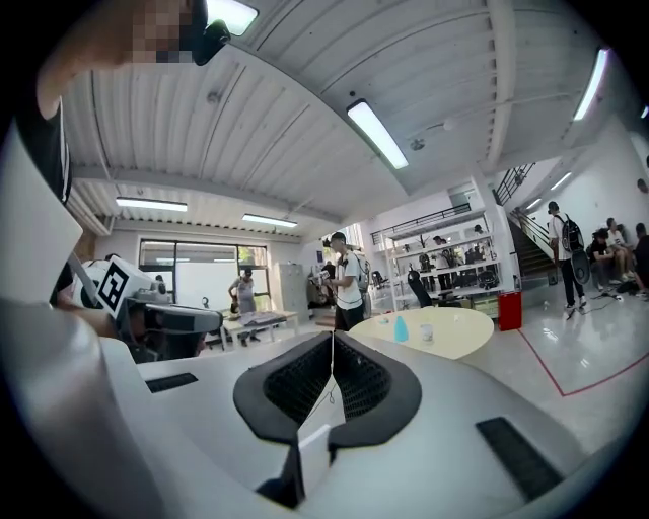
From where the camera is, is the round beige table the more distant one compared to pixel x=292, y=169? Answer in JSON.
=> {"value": false}
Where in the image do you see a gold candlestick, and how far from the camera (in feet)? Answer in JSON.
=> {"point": null, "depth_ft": null}
